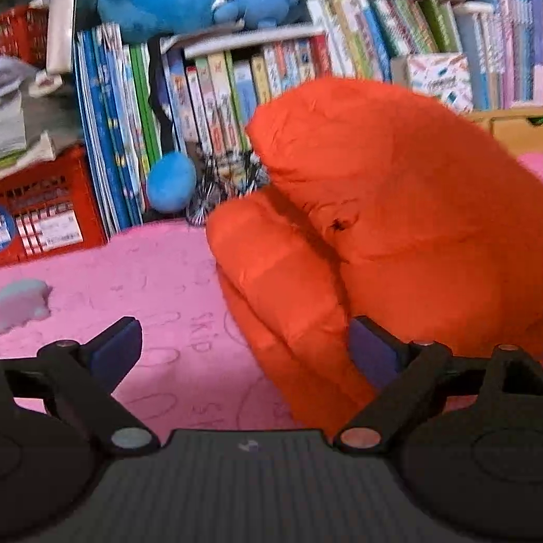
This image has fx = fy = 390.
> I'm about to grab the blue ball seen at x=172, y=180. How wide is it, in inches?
2.5
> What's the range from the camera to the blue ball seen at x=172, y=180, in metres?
0.481
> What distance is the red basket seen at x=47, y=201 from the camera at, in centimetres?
48.2
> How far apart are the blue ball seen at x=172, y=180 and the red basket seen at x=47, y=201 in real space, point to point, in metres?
0.180
